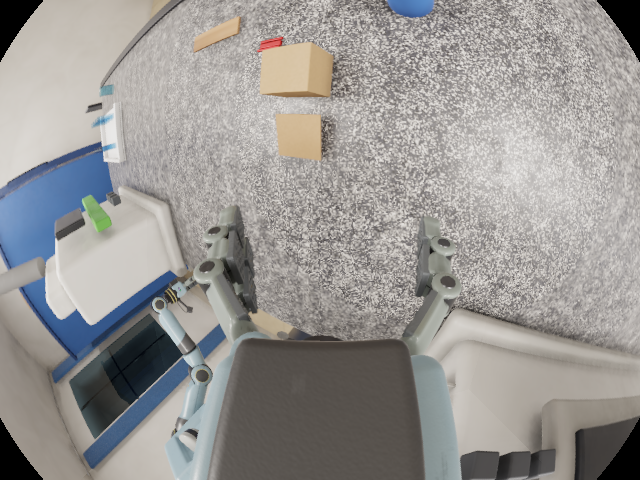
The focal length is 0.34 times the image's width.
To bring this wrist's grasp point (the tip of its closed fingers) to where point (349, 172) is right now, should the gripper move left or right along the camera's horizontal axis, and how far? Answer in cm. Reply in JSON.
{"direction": "right", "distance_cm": 4.4}

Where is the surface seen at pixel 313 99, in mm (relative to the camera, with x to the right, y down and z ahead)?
(-12, -249, 337)

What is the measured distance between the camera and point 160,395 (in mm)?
1444

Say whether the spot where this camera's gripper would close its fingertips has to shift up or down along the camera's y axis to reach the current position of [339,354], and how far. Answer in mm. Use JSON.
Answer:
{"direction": "down", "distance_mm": 26}

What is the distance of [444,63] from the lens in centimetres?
21.7

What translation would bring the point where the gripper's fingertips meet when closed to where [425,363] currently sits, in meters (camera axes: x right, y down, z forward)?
(0.020, 0.040, -0.098)

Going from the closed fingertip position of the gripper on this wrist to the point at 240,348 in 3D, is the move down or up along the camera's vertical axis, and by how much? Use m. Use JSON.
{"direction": "down", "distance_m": 0.027}

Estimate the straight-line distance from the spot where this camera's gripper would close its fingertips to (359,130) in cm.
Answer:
26.1

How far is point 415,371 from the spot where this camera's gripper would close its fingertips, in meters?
0.109

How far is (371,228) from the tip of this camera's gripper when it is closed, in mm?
273

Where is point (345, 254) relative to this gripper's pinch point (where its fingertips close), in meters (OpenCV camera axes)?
(0.045, 0.038, 0.311)

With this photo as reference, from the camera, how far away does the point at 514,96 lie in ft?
0.607

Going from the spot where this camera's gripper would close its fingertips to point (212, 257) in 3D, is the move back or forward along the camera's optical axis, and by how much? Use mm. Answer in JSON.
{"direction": "back", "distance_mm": 49}

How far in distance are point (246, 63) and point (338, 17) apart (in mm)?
219

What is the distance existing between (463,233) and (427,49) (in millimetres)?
308

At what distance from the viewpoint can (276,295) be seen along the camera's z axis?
25.10 inches

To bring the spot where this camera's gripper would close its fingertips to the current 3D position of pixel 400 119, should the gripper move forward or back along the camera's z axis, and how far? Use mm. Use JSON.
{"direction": "forward", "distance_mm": 148}

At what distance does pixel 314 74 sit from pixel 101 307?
1.010m

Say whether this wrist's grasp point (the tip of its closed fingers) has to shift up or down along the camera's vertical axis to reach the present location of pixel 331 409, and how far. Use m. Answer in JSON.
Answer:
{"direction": "down", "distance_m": 0.032}

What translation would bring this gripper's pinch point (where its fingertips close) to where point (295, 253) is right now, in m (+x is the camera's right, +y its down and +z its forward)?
(-0.066, 0.039, 0.376)
